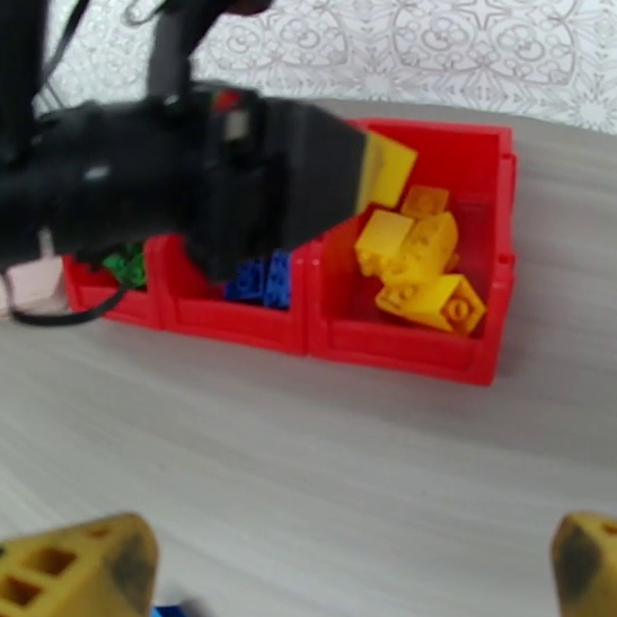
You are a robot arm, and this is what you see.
Assuming the gripper does not move, does the yellow lego @ (386, 229) need to slide leftward to line up with it? Answer yes or no.
yes
Relative to the yellow lego @ (386, 229), where is the small blue brick @ (276, 296) along the camera's left/right, up/down and forward/back axes? (in cm) No need to be exact. Use signs: + is left and down and forward.
[+8, +5, +0]
